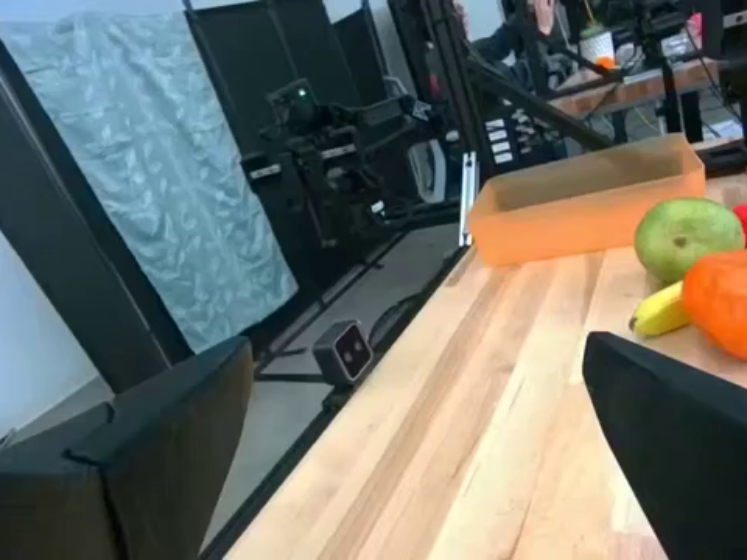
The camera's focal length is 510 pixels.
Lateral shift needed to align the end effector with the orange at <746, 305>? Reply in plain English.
My estimate is 21.1 centimeters right.
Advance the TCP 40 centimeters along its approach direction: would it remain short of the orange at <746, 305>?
No.
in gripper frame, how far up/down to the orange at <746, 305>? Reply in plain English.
You'd move 6.8 centimeters down.
